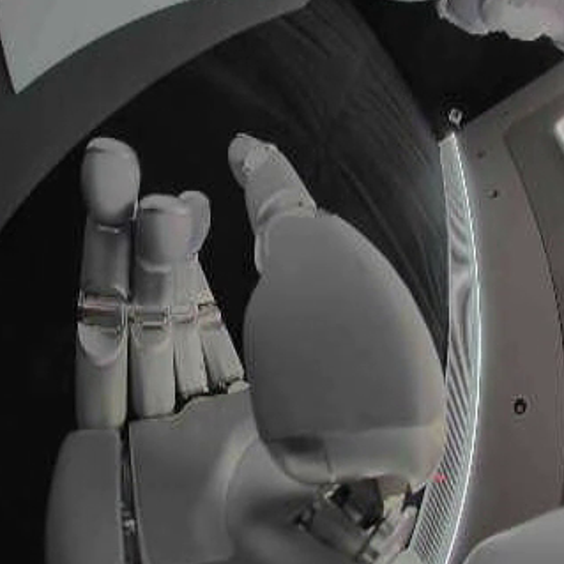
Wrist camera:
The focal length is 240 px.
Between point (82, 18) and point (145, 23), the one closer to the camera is point (82, 18).
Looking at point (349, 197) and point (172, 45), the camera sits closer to point (172, 45).
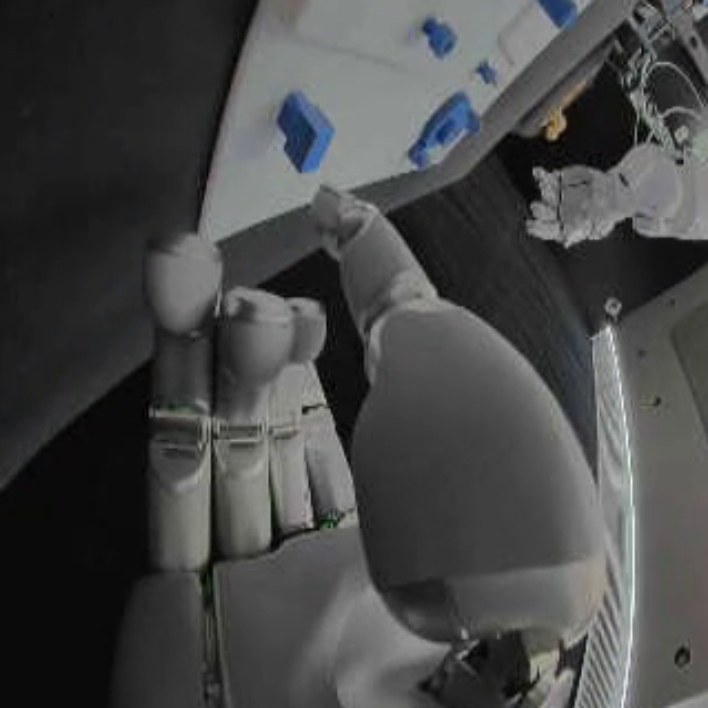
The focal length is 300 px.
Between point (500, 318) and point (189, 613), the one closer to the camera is point (189, 613).
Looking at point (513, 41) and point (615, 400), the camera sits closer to point (513, 41).
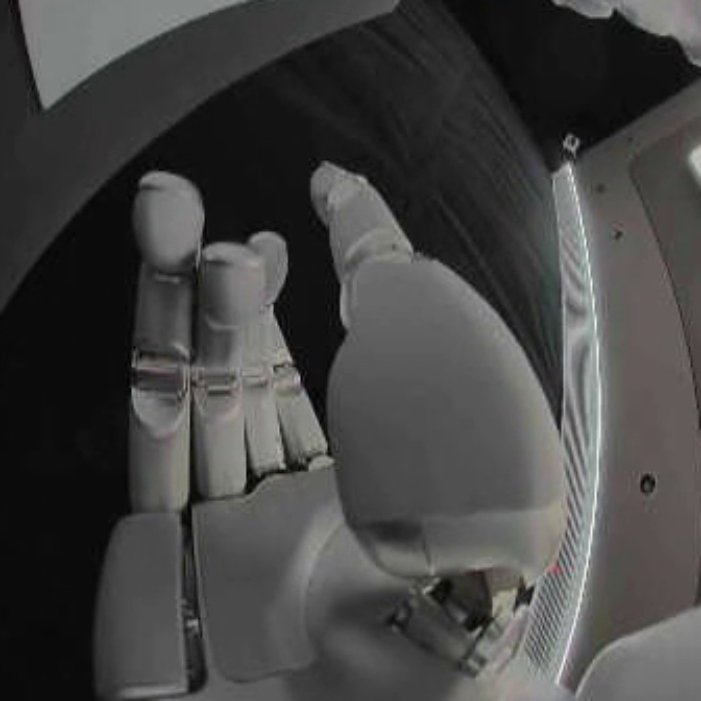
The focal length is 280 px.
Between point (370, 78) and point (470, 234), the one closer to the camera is point (370, 78).
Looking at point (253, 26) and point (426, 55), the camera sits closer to point (253, 26).
